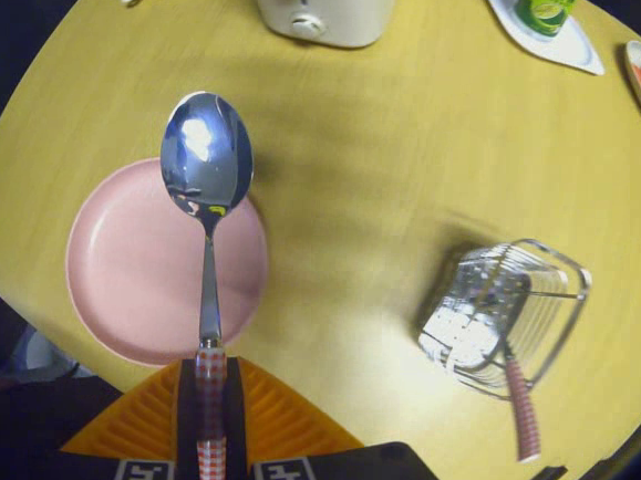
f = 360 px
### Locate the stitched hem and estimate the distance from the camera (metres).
Not in this picture.

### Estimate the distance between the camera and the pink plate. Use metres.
0.306 meters.

